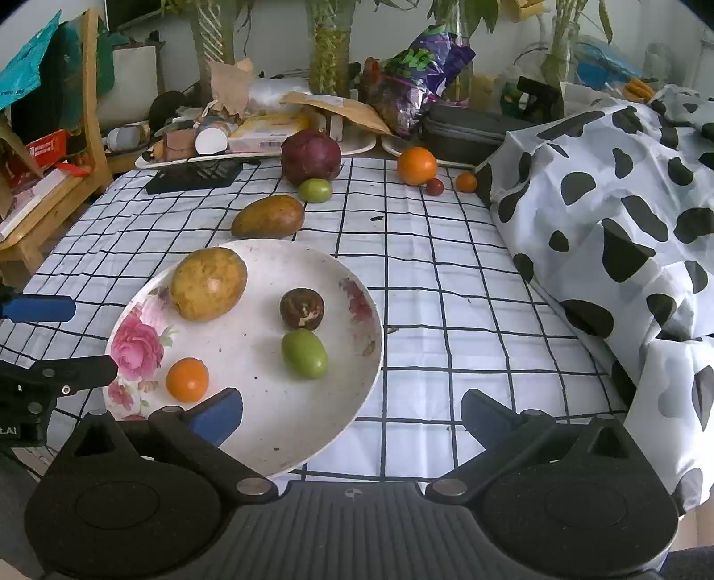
- Rotate this picture by 180°. Which side is the small red fruit near (435, 188) on relative to the tiny orange near (187, 379), left or right?
- left
- Counting pixel columns from the left edge, does the small red fruit near (435, 188) sit in a lower-numbered column than the green fruit near (303, 351)?
- no
- From the viewpoint of someone facing the lens, which side is the tiny orange near (187, 379) on when compared to the green fruit near (303, 351), left or right?
- right
- Compared with the tiny orange near (187, 379), does the small red fruit near (435, 188) need the focus ring turned more toward minimum focus?
- no
- Suppose the lens is sharp at the distance of the green fruit near (303, 351). Is the small red fruit near (435, 188) blurry from being behind the focus or in front of the focus?
- behind the focus
